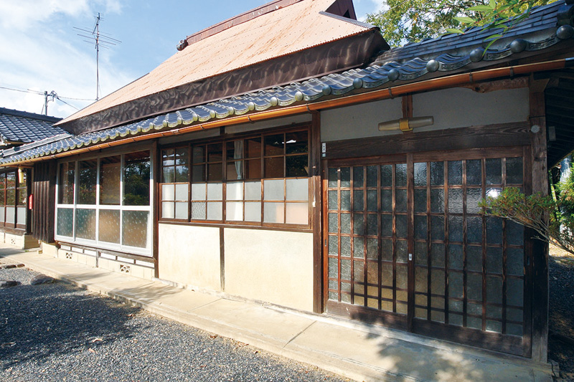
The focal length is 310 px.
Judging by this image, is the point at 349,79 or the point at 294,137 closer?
the point at 349,79

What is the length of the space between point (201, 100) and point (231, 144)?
1.92m

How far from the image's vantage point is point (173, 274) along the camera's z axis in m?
6.36

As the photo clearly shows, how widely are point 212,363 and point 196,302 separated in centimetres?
198

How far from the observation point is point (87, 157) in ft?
27.5

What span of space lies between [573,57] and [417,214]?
212 cm

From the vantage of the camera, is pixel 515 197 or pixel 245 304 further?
pixel 245 304

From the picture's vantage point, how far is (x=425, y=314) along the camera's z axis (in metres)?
3.89

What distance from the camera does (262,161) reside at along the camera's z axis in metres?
5.21

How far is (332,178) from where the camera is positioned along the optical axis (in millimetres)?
4641

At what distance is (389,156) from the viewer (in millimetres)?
4180

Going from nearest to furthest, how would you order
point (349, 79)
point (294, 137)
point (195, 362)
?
point (195, 362), point (349, 79), point (294, 137)

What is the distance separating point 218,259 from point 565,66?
528 centimetres

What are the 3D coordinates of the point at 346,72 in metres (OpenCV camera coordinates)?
(0.95, -1.87, 4.89)

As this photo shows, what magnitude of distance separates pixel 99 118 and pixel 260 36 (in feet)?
17.1

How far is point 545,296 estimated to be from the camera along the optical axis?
3.24 metres

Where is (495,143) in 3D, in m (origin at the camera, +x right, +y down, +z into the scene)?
(2.37, -0.54, 3.52)

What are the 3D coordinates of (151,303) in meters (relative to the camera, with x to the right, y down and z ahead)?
(-2.30, 1.91, 5.26)

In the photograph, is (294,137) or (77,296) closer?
(294,137)

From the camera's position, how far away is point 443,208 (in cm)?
384

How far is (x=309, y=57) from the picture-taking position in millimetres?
5453

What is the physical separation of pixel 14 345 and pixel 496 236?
610 cm

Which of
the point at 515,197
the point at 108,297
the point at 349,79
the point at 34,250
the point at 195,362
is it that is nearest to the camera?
the point at 515,197
